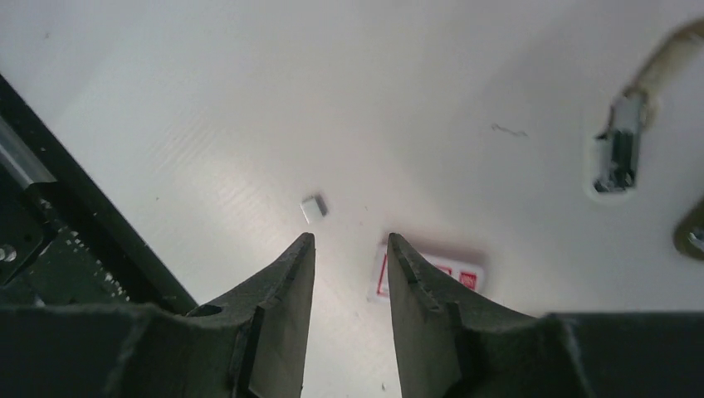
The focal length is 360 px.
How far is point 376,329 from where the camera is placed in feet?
0.810

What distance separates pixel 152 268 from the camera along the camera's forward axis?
271 mm

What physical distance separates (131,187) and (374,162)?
18.2 centimetres

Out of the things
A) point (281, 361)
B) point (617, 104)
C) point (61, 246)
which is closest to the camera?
point (281, 361)

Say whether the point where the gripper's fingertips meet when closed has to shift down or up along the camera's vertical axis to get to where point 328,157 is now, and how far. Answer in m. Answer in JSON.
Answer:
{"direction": "up", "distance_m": 0.045}

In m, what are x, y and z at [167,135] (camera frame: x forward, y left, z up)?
(0.255, 0.135, 0.046)

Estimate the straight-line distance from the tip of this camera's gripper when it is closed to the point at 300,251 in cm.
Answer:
3.6

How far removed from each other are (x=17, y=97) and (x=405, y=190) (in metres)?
0.303

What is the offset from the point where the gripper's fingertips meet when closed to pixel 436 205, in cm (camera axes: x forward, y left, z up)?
(8.2, -5.4, 1.3)

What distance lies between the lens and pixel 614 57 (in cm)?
20.7

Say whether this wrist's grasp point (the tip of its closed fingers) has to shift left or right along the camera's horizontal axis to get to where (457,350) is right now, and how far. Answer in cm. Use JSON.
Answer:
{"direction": "right", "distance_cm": 1.7}

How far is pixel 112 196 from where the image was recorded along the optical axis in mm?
268

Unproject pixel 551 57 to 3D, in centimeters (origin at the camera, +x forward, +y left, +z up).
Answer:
(21.2, -11.8, 8.5)

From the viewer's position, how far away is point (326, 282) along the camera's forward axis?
0.249 m

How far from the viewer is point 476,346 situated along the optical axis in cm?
4.6

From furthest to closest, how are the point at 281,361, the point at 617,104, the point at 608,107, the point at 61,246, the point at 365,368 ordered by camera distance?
1. the point at 61,246
2. the point at 365,368
3. the point at 608,107
4. the point at 617,104
5. the point at 281,361

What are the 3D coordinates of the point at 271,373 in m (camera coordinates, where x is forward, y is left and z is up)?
(0.069, 0.016, -0.034)

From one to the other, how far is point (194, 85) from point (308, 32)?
0.289 ft

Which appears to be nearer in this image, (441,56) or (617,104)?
(617,104)

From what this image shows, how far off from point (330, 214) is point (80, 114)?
20.5 cm

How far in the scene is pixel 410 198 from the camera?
0.766 feet

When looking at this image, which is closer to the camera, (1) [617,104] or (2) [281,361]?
(2) [281,361]

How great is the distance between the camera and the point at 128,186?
26.5cm

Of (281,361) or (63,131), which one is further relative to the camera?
(63,131)

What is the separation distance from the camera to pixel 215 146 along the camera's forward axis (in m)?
0.250

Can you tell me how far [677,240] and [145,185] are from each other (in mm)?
351

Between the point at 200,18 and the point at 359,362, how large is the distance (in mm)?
263
